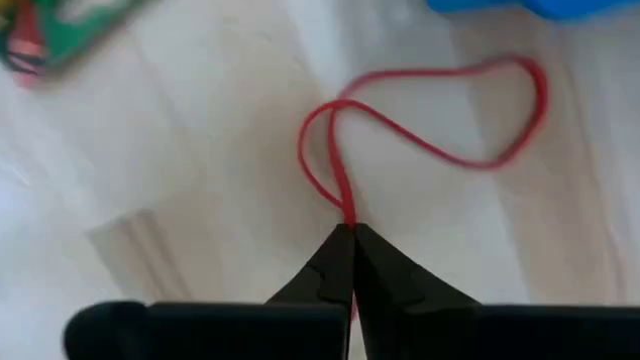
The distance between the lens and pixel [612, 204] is 0.119 m.
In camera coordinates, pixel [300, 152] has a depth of 0.106 m.
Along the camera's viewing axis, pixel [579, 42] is 0.106 m out.
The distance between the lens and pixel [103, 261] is 0.109 m.
